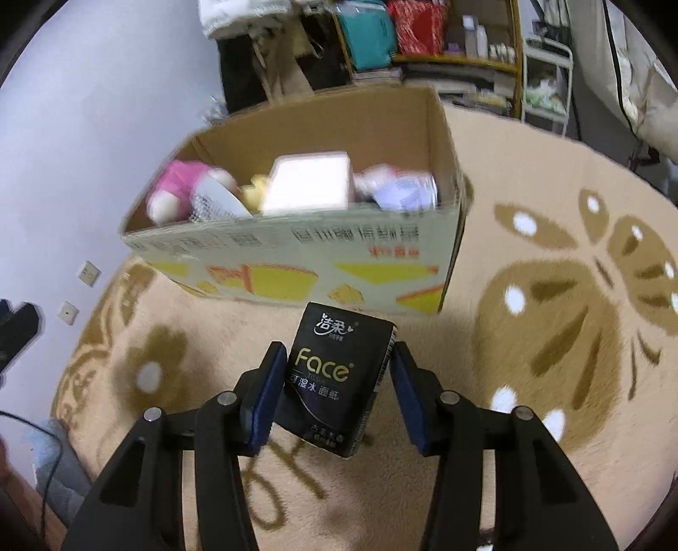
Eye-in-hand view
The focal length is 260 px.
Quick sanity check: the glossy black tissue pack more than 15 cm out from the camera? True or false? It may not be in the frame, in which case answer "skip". false
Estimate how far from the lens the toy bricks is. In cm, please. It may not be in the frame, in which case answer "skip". skip
